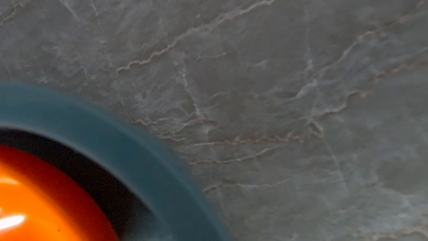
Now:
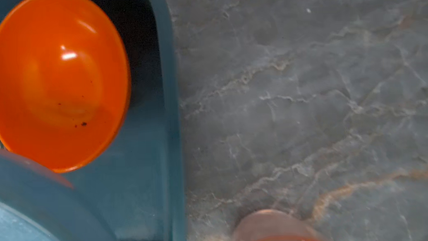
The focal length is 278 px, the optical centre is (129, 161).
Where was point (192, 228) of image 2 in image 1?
out of view
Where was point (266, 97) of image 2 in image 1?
out of view
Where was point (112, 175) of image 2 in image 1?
out of view
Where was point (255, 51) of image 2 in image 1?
[380, 201]
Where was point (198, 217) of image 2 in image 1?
out of view
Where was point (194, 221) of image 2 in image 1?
out of view
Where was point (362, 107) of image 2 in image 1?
out of view
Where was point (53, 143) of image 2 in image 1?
out of view
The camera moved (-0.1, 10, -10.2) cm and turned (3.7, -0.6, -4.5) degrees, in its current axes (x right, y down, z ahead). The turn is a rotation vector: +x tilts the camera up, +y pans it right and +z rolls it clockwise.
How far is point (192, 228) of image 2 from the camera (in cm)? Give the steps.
Match in image 1: out of view, so can't triangulate
Depth by eye ≈ 22.8 cm
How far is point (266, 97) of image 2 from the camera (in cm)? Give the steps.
Match in image 1: out of view, so can't triangulate
Depth by eye ≈ 19.9 cm
